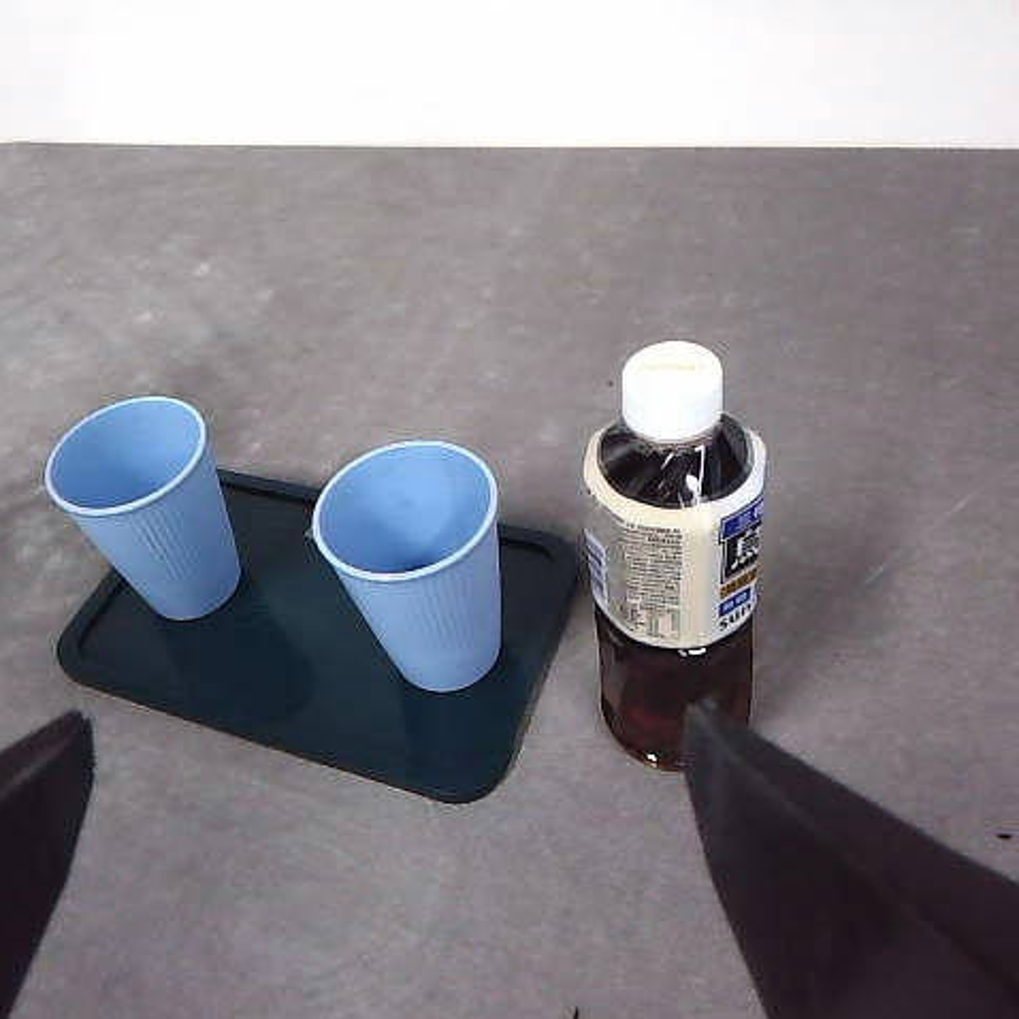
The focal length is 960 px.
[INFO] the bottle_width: 6 cm
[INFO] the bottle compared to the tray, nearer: the bottle
